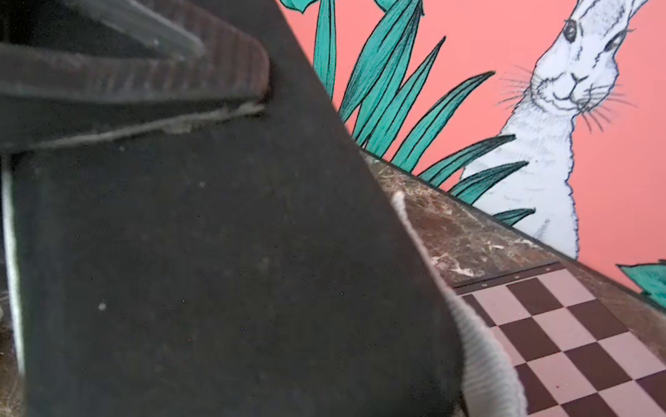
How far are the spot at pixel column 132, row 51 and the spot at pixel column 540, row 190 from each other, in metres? Straight line: 0.479 m.
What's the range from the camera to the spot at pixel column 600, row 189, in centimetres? Around 45.5 cm.
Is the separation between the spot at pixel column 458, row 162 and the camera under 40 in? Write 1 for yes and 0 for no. 1
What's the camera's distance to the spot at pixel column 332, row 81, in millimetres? Close to 596 mm.
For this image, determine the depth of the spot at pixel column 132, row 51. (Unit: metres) That's 0.082 m.
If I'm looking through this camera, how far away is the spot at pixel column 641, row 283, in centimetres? It's about 45.4 cm away.
